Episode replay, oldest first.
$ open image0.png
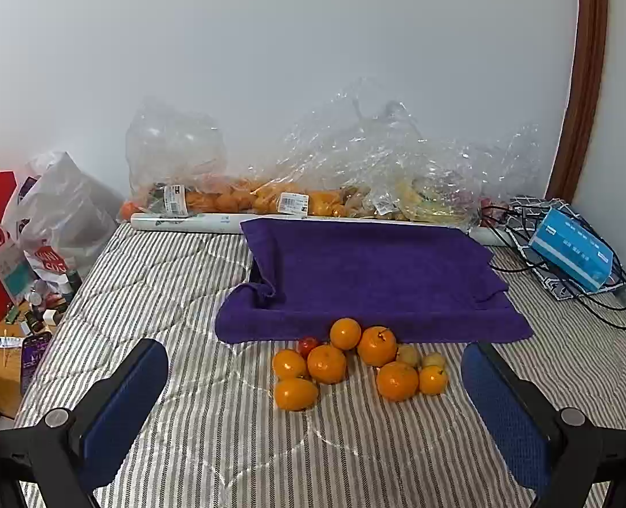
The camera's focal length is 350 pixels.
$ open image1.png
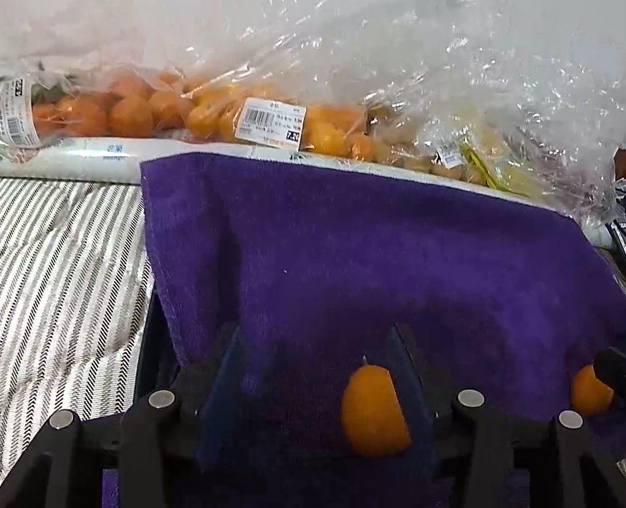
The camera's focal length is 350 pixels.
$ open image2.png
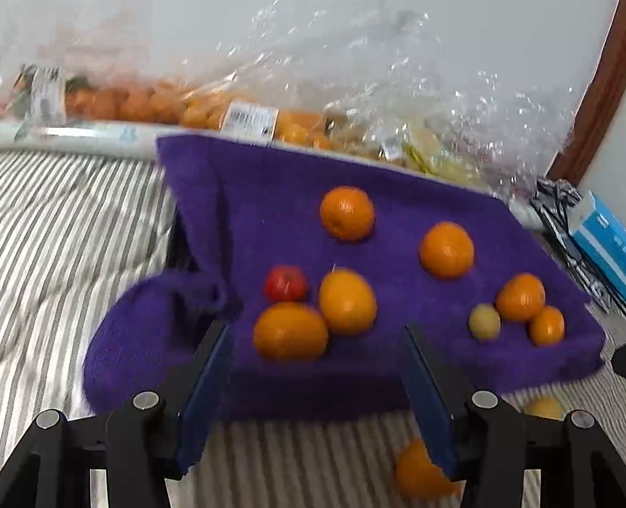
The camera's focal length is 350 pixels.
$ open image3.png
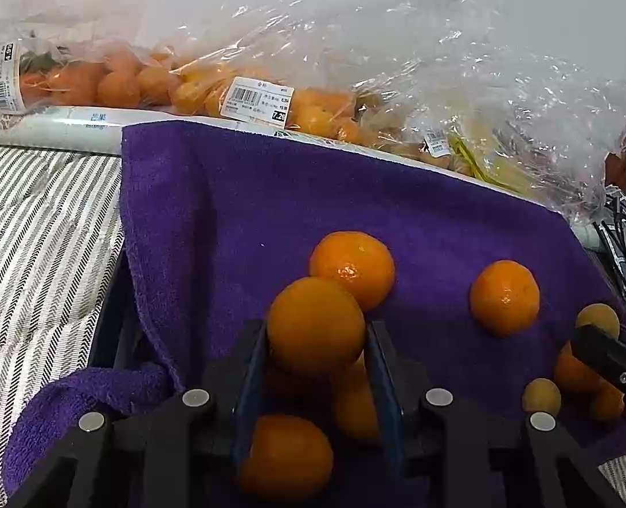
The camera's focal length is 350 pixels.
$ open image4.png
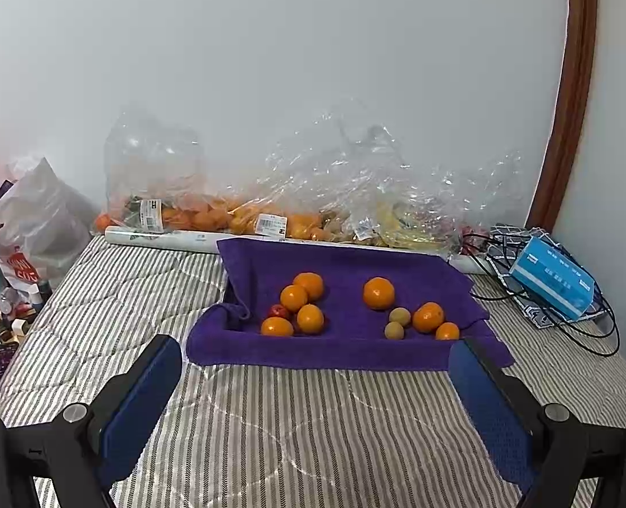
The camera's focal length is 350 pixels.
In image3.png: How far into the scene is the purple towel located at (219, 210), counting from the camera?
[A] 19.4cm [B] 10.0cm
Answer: [A]
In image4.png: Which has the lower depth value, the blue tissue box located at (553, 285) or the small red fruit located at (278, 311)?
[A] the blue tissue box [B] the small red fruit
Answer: [B]
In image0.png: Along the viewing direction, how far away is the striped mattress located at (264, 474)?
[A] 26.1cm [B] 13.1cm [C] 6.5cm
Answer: [A]
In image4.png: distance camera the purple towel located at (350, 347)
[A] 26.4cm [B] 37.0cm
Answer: [B]
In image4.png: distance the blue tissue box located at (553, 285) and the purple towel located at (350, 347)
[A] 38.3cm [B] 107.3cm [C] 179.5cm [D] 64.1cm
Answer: [A]
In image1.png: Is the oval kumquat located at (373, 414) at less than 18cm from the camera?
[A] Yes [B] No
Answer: [A]
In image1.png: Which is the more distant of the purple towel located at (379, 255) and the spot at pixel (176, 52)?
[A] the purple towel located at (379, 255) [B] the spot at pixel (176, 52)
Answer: [B]
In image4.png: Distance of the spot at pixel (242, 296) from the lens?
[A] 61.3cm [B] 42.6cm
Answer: [B]
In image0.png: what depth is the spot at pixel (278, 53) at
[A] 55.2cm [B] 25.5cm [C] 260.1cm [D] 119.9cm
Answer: [A]
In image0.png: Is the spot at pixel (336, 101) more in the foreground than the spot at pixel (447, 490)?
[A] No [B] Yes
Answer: [A]
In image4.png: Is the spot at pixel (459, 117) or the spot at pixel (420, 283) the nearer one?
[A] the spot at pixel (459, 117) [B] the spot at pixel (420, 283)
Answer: [B]
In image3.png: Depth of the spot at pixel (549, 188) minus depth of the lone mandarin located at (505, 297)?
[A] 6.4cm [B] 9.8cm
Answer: [B]
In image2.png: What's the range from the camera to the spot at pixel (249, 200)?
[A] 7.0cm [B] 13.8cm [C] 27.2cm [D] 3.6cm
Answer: [C]
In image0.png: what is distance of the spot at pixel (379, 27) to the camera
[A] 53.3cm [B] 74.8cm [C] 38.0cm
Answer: [A]
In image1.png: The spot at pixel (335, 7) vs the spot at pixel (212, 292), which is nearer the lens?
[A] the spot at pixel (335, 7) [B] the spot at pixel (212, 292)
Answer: [B]
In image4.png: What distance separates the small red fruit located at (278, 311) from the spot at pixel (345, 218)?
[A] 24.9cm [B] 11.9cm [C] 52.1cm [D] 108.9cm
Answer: [A]
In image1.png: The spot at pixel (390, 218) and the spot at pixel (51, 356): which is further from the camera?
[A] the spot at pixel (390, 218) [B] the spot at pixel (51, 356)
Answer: [A]
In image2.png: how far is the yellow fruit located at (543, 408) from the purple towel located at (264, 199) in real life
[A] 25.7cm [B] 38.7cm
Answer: [A]
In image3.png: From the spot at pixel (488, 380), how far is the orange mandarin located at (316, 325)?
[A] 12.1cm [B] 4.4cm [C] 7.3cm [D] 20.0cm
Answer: [A]
